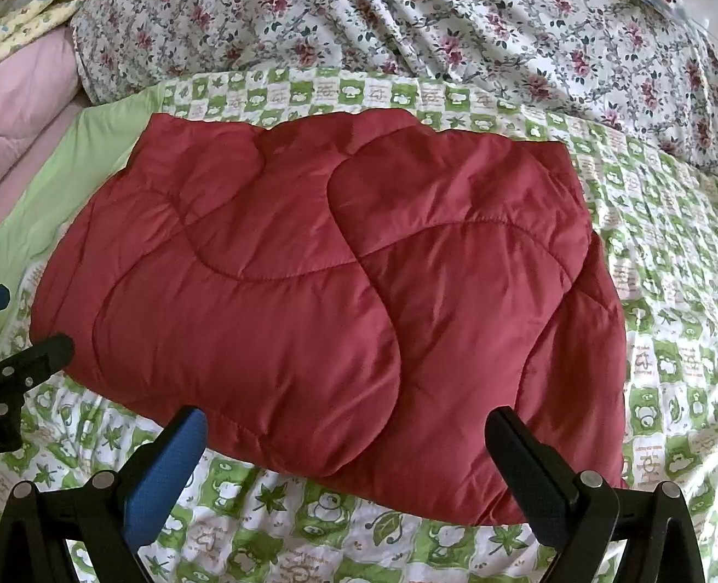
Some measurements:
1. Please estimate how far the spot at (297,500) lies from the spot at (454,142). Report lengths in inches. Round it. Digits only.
11
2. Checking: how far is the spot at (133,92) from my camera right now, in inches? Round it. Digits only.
20
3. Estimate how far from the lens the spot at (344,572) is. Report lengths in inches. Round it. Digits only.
6
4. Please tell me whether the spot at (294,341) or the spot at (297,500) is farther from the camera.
spot at (297,500)
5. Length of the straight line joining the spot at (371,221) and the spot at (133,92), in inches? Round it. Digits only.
28
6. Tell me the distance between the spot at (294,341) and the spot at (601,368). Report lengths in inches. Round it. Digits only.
7
